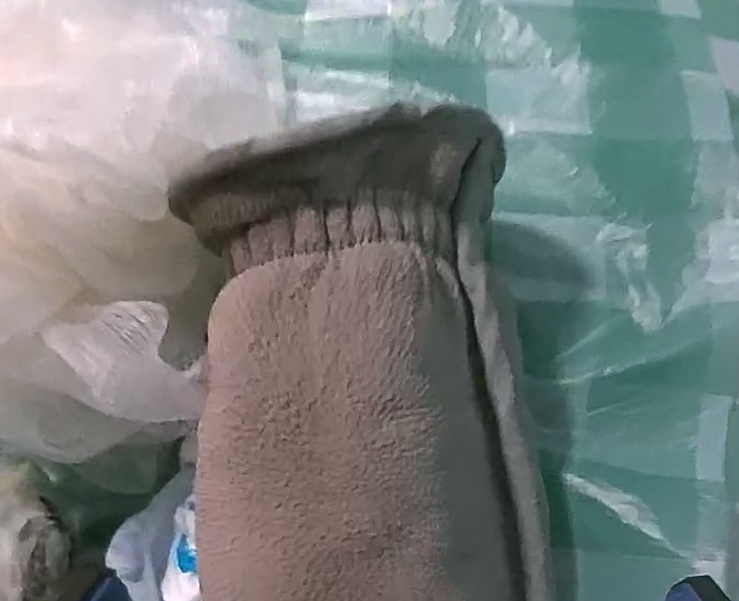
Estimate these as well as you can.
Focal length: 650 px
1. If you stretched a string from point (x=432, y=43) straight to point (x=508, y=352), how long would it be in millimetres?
136 millimetres
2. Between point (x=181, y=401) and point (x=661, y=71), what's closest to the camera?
point (x=181, y=401)
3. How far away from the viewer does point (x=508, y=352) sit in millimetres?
153 millimetres
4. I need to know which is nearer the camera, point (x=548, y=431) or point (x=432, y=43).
point (x=548, y=431)
